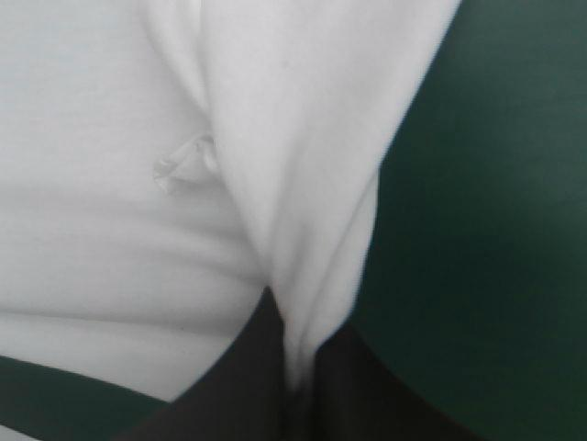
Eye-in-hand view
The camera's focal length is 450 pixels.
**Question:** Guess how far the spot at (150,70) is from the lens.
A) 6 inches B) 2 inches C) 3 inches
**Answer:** A

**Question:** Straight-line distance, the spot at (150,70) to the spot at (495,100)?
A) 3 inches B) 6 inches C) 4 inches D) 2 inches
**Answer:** C

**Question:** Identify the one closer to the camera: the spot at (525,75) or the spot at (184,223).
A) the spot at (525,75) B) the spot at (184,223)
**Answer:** A

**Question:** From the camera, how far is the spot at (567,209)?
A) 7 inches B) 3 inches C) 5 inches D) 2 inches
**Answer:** C

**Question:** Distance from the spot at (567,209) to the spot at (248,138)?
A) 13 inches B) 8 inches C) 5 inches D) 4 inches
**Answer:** D

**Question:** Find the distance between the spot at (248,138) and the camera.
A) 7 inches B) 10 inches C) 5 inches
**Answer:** C

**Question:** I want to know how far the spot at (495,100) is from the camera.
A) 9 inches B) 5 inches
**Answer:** B

